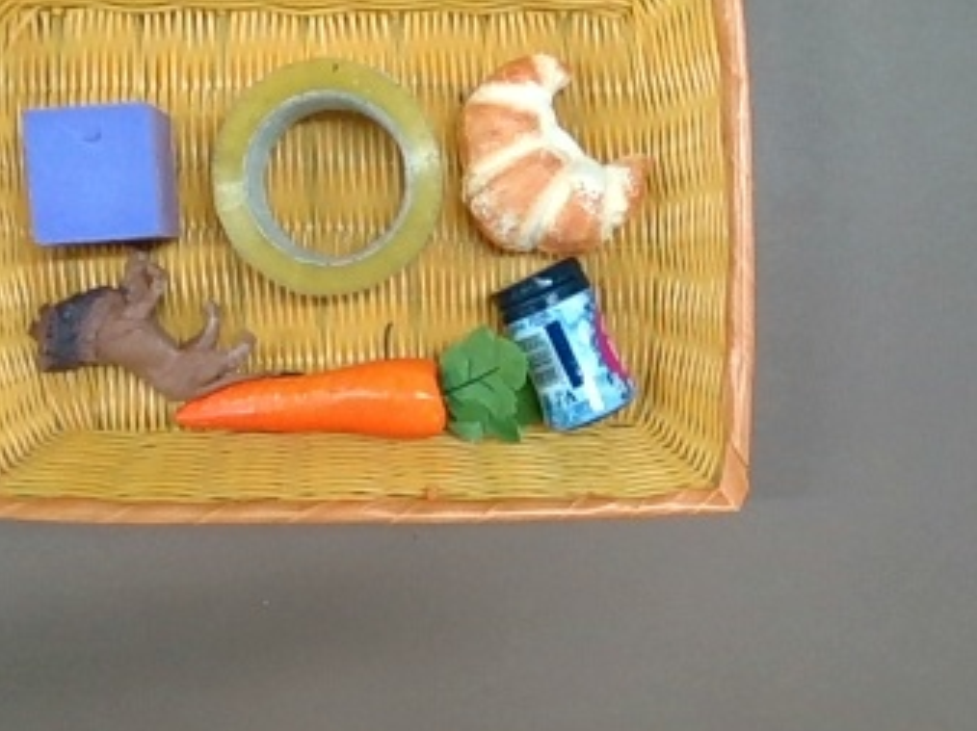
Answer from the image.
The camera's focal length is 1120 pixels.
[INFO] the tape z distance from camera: 21.3 in
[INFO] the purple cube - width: 2.6 in
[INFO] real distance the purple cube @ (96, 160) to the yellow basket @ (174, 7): 3.9 in
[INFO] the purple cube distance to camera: 20.4 in
